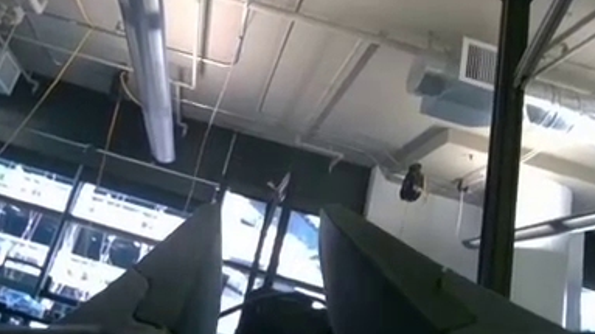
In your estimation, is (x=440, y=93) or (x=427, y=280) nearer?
(x=427, y=280)

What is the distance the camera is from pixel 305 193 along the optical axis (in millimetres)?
3974

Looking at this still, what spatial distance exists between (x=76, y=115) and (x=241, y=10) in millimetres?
1844

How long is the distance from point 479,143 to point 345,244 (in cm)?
353.4

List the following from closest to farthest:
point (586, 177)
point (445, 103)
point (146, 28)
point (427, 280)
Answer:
point (427, 280), point (146, 28), point (445, 103), point (586, 177)

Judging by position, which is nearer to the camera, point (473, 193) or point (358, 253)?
point (358, 253)

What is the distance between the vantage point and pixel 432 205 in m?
4.104

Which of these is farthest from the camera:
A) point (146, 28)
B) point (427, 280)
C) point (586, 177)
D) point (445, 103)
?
point (586, 177)

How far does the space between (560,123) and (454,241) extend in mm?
1588

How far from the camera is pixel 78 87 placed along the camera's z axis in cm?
383.3

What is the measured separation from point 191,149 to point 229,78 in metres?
0.804

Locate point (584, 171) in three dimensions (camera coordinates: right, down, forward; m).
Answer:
(1.850, 0.022, 3.518)

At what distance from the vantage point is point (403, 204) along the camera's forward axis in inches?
159.93

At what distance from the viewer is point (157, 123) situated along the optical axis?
10.331ft

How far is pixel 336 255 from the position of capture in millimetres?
95

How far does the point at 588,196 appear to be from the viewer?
3.684 meters

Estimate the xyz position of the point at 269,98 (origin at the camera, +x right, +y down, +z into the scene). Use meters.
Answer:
(-0.203, -0.476, 3.474)

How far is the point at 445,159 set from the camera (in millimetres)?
3693

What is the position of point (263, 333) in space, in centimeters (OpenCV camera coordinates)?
(-4.0, 18.6, 57.5)

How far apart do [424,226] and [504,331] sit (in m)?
4.118

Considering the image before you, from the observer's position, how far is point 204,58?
3138 millimetres

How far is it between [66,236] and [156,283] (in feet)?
12.562
